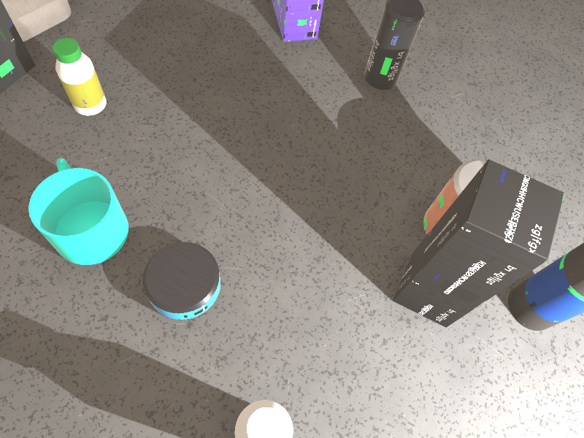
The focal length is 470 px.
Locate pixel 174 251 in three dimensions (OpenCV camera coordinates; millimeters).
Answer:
(-134, 37, 537)

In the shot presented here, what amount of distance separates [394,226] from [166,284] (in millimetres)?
298

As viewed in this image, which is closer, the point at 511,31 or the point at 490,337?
the point at 490,337

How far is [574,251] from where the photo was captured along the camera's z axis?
0.47 meters

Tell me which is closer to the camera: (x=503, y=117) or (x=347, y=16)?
(x=503, y=117)

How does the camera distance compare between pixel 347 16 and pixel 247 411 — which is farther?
pixel 347 16

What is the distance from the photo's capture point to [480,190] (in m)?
0.40

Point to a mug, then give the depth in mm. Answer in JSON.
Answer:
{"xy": [78, 212], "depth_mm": 582}

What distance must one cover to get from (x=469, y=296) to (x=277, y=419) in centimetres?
23.4

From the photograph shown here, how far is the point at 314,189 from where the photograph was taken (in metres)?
0.63

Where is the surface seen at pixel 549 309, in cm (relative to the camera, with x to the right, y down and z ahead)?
(28.4, 9.9, 51.6)

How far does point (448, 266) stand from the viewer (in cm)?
44.8

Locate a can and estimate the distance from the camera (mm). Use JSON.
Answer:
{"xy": [182, 280], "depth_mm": 522}

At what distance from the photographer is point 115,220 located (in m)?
0.53

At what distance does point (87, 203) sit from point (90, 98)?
0.15 metres

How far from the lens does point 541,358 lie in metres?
0.55

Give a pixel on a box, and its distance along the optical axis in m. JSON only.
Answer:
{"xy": [481, 244], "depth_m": 0.397}

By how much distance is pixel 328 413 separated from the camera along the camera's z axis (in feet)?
1.66

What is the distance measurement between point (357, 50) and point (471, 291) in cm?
46.1

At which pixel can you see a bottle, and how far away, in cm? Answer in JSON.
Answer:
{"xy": [79, 77], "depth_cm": 59.5}

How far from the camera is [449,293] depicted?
49.0cm
